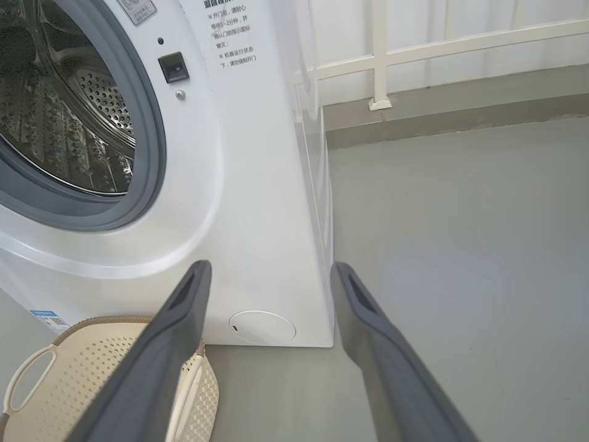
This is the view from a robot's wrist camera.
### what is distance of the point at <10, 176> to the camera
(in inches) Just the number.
14.8

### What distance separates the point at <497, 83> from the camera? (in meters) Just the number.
1.012

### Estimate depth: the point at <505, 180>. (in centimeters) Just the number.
75.4

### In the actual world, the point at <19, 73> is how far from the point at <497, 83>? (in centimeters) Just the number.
129.0

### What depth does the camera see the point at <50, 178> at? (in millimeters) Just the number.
428

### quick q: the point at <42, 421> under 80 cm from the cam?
Yes

